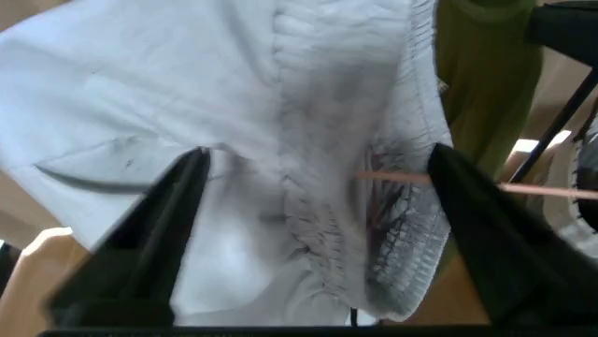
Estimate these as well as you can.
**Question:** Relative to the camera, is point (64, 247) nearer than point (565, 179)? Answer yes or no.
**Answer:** no

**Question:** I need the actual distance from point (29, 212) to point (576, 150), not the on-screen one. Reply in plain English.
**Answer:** Straight-line distance, point (29, 212) to point (576, 150): 74.0 inches.

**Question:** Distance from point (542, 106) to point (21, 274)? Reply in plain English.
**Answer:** The actual distance between point (21, 274) and point (542, 106) is close to 86.4 inches.

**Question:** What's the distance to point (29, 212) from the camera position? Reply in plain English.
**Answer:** Seen from the camera, point (29, 212) lies at a depth of 48.8 inches.

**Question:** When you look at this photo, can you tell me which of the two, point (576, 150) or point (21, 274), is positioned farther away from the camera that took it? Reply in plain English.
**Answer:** When point (576, 150) and point (21, 274) are compared by camera distance, the farther is point (21, 274).

